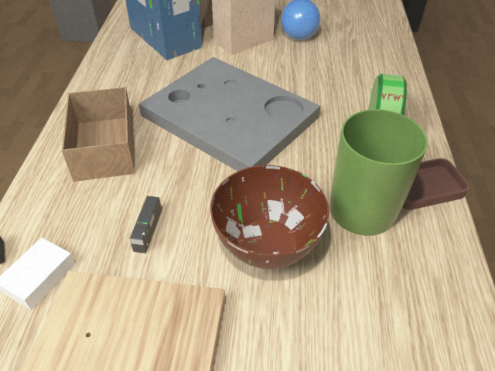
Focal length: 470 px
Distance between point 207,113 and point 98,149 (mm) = 160
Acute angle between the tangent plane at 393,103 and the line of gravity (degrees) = 43
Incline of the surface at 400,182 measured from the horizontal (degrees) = 89
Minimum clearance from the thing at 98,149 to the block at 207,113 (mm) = 12
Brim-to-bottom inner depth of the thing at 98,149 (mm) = 50
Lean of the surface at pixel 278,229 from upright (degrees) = 90
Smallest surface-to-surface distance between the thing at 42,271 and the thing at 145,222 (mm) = 60
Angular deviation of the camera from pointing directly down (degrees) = 43
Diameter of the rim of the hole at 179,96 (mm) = 31
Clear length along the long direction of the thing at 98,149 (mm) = 110
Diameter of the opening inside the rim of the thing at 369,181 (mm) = 80
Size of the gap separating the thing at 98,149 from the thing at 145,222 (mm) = 64
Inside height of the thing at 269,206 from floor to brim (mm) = 60
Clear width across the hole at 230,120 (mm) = 12
